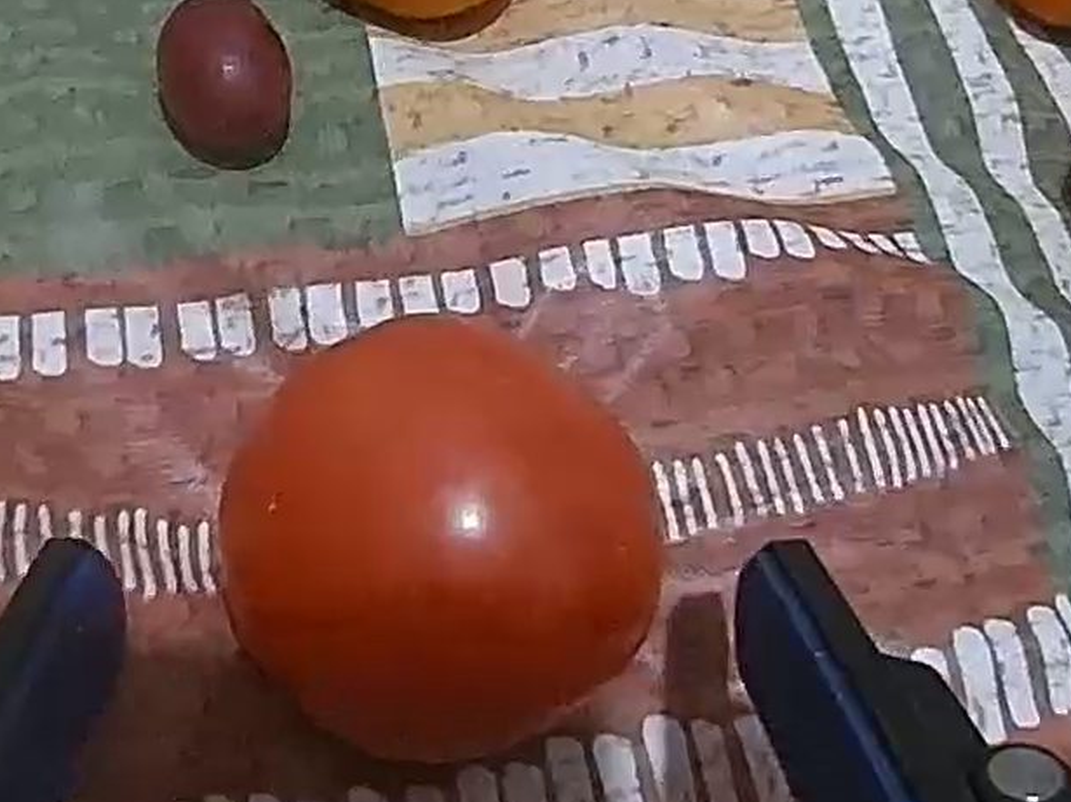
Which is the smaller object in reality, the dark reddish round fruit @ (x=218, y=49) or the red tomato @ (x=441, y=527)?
The dark reddish round fruit
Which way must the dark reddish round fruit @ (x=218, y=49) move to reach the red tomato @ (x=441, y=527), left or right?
Right
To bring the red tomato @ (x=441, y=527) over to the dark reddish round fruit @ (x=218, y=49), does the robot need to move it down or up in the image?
Up
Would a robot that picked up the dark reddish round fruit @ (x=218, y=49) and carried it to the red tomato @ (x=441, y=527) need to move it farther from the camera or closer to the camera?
Closer
